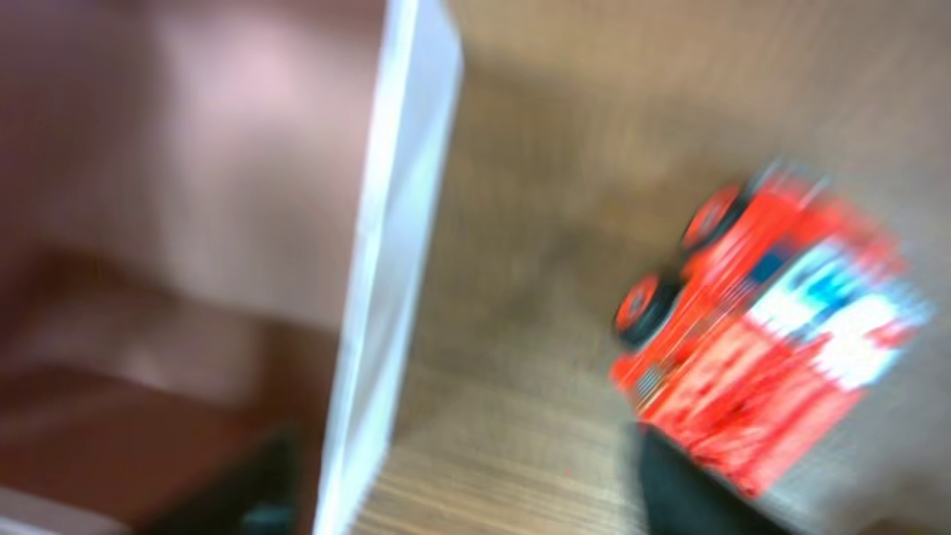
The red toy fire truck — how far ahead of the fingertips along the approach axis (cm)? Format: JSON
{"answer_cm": 5.0}

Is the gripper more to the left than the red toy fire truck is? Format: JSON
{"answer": true}

